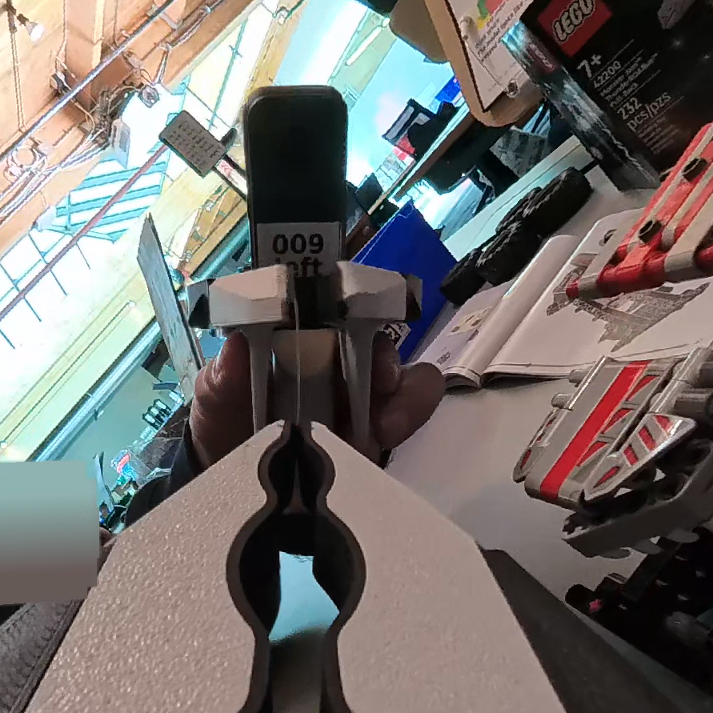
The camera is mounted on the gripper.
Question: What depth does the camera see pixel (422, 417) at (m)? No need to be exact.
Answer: Its depth is about 0.26 m.

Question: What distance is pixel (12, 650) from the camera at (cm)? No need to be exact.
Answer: Maybe 7 cm.

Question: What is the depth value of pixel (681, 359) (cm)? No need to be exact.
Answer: 14 cm.

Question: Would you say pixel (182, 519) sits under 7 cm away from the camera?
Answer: Nope.

